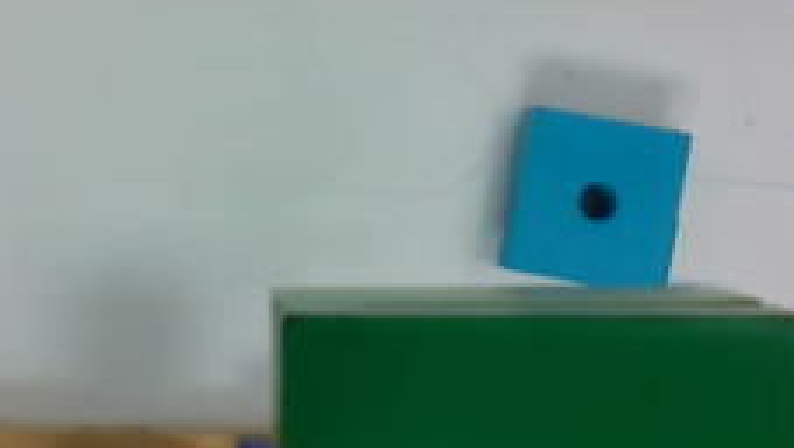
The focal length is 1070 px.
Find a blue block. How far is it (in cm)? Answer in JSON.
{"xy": [596, 183], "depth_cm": 46.1}
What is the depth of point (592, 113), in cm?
48.4
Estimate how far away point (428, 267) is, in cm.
48.2
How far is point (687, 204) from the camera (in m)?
0.486
